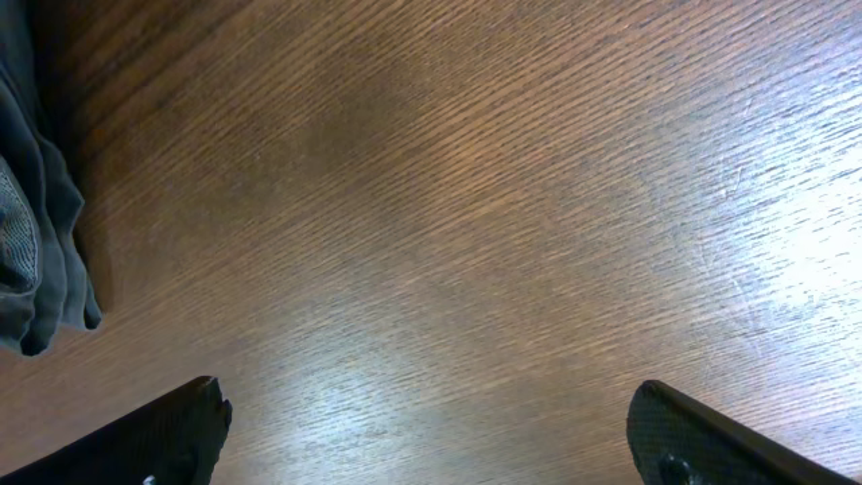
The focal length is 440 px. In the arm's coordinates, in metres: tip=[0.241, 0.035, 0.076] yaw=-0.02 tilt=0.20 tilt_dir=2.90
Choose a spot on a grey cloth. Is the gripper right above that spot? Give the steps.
Grey cloth: at (46, 287)
Going straight down, the gripper lands at: (471, 245)
Offset right in the image ≈ -0.211 m
Offset up in the image ≈ -0.036 m
Image right, in the arm's axes = (cos(yaw), sin(yaw)) = (cos(-0.02), sin(-0.02)) = (1.000, -0.020)
Image up, in the arm's axes = (-sin(yaw), cos(yaw)) = (0.020, 1.000)
Move = offset right × image right + offset up × image up = -0.211 × (1.000, -0.020) + (-0.036) × (0.020, 1.000) = (-0.212, -0.032) m
Goal = tip + move = (0.241, 0.035) + (-0.212, -0.032) = (0.029, 0.003) m
Length of the move = √((-0.212)² + (-0.032)²) = 0.214 m
Lined up (within 0.02 m)? 0.214 ≥ 0.02, so no
